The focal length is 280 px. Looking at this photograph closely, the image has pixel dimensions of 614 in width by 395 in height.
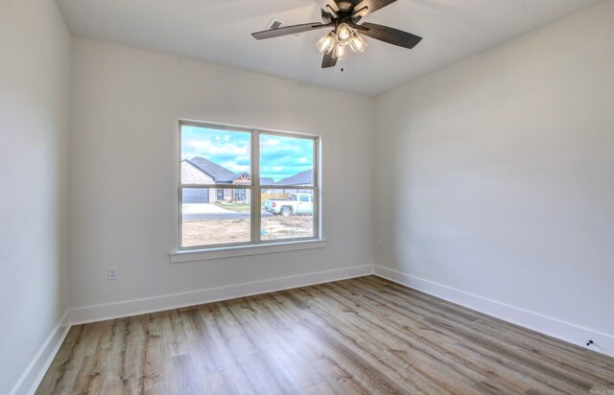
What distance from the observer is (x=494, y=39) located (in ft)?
9.09

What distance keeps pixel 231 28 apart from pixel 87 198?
2.15m

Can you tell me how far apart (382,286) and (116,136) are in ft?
12.0

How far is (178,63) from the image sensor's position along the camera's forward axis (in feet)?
10.2

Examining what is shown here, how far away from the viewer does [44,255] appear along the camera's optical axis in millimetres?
2088

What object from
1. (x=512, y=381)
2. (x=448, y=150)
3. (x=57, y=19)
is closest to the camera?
(x=512, y=381)

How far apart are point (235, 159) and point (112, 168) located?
1.29 metres

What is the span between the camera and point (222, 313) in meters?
2.94

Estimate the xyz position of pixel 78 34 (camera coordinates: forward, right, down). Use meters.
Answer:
(2.68, -2.19, -1.56)

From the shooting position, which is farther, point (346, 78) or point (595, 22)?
point (346, 78)

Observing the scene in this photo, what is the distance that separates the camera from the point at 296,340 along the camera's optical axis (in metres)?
2.42

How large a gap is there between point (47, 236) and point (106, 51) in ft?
6.18

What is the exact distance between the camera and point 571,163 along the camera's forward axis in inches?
95.0

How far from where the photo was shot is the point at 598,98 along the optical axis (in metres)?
2.28

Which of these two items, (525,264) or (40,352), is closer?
(40,352)

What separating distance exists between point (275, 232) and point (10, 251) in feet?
8.37

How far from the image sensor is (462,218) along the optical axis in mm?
3234

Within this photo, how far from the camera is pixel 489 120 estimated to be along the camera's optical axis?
2959 millimetres

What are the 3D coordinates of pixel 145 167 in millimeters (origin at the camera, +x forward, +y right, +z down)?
(2977, -1720, -322)

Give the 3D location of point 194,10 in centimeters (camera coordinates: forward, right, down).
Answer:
(235, -95, -158)

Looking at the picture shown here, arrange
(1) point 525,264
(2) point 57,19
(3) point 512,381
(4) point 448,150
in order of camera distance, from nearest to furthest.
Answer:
(3) point 512,381 → (2) point 57,19 → (1) point 525,264 → (4) point 448,150

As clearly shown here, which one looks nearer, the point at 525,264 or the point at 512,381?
the point at 512,381

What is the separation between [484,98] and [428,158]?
0.91m
